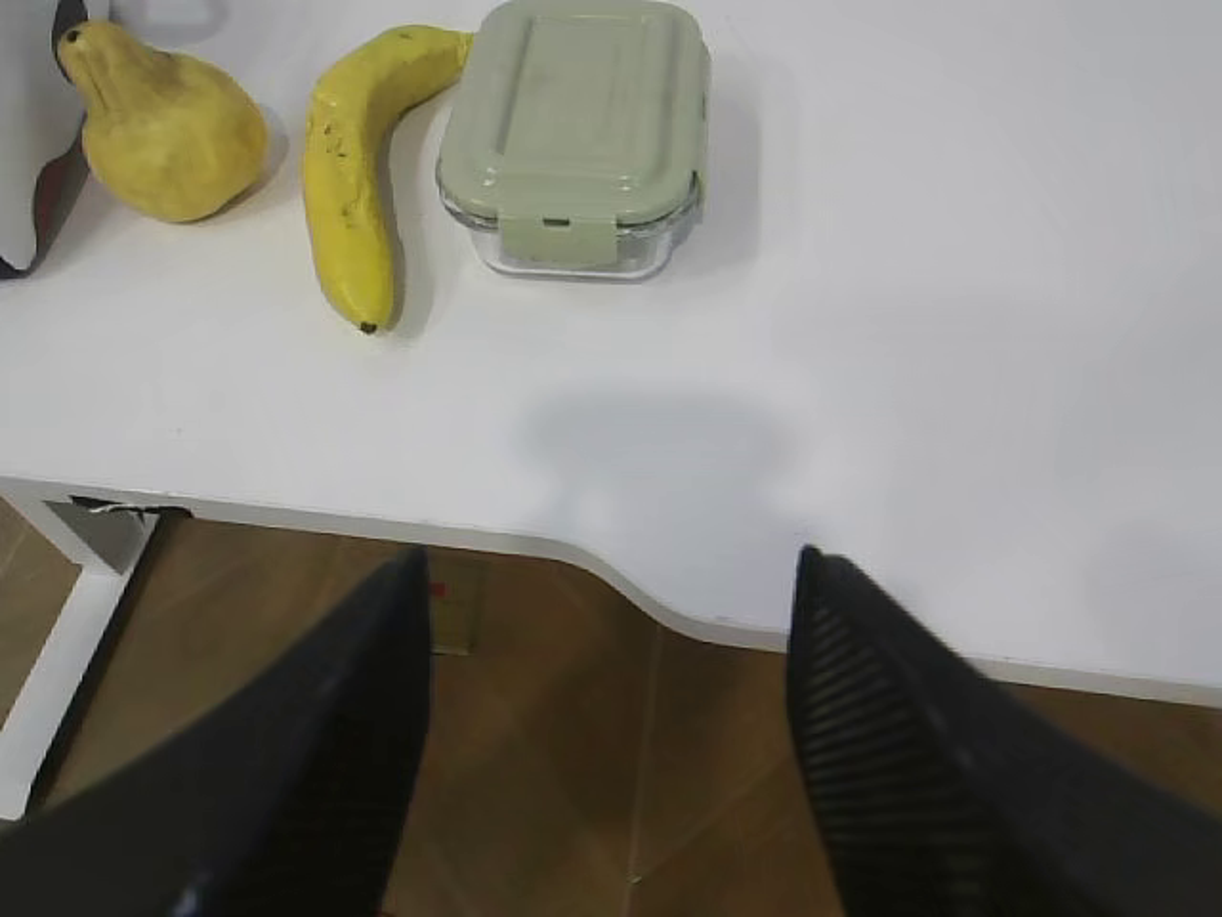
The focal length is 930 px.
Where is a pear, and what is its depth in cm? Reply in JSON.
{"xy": [168, 130], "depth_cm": 39.1}
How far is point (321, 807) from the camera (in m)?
0.081
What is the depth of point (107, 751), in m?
1.146
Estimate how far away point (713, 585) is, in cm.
32.9
